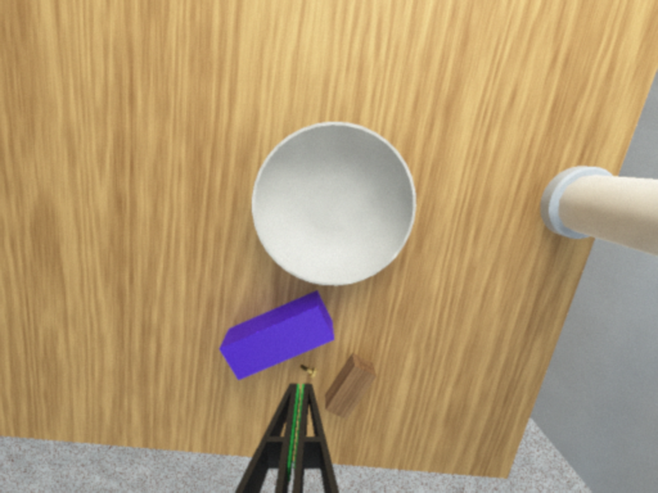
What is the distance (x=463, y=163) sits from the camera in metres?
0.42

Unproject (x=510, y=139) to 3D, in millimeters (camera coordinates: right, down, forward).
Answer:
(223, -131, 412)

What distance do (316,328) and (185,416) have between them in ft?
0.86

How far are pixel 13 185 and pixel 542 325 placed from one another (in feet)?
2.33

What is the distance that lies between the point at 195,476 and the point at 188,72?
1610 mm

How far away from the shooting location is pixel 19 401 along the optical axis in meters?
0.48

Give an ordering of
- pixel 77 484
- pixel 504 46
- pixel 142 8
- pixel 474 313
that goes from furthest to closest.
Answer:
pixel 77 484
pixel 474 313
pixel 504 46
pixel 142 8

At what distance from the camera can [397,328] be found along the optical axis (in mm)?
472

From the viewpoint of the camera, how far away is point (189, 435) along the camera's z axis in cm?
50.4

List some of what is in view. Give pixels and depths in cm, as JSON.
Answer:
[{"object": "bolt", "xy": [309, 370], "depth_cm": 47.3}, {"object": "block", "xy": [278, 335], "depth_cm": 41.1}, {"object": "bowl", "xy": [333, 203], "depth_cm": 41.9}]

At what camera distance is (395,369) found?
48.9cm

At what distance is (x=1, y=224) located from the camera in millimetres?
411

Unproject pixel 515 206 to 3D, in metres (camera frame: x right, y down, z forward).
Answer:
(0.241, -0.052, 0.434)

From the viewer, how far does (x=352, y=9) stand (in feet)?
1.21

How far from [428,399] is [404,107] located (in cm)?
41.5

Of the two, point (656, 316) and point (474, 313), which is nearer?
point (474, 313)

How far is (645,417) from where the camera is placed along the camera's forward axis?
0.50 meters

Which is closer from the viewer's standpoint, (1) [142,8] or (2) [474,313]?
(1) [142,8]
